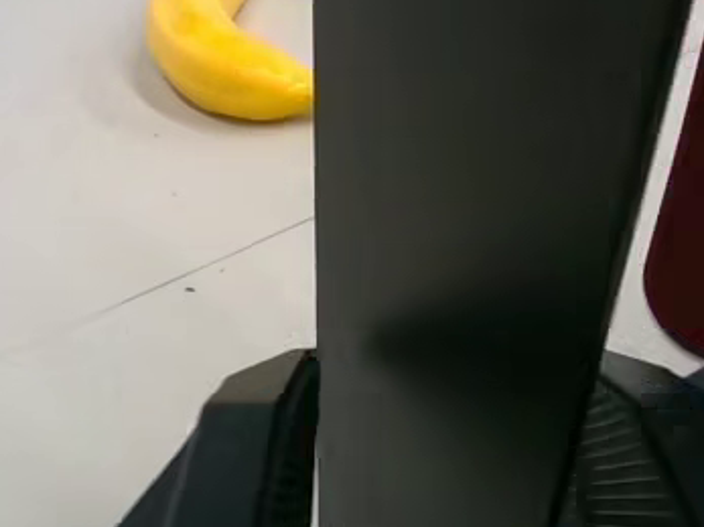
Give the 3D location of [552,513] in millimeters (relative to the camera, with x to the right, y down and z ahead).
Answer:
(19, 24, 74)

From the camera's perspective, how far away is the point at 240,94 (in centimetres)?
30.1

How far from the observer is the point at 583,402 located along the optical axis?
6.8 centimetres

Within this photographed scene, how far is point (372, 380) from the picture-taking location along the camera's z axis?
0.10 metres

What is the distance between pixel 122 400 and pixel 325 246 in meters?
0.12

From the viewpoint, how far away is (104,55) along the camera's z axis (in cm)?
37.5

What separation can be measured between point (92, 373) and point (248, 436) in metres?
0.15

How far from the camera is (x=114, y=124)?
32.2cm

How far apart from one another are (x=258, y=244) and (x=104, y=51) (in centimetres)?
18.1

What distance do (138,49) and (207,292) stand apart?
0.19m

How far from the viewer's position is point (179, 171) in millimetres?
290

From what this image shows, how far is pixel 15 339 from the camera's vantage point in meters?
0.22

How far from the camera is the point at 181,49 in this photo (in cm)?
31.1

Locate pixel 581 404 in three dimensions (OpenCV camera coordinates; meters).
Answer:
(0.020, 0.012, 0.068)

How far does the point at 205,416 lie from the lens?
0.07 m

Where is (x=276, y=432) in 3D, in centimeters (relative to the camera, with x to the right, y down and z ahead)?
(-0.7, 1.5, 7.1)
